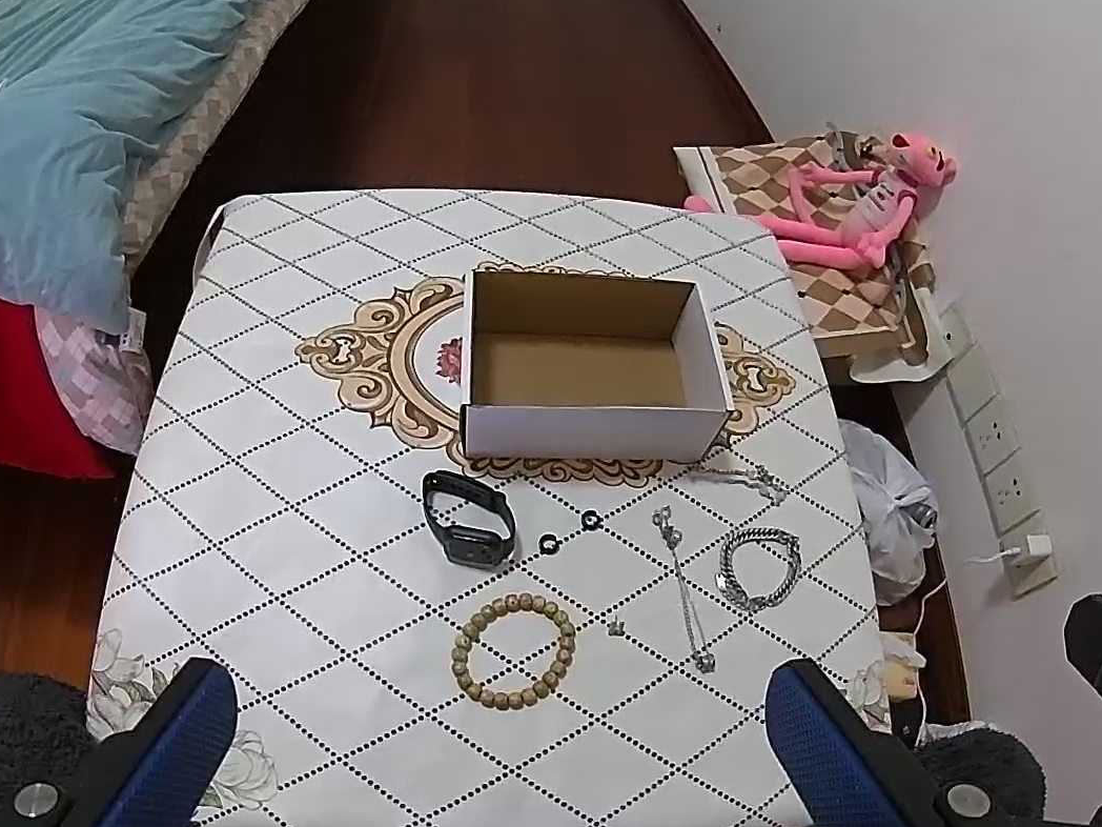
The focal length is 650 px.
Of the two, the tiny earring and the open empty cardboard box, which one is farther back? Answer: The open empty cardboard box sits farther back.
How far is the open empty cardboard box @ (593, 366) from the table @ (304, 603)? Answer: Estimated: 28.2 centimetres.
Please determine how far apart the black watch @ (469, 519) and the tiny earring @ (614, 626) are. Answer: It's about 12.2 centimetres.
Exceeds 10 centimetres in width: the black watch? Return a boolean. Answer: false
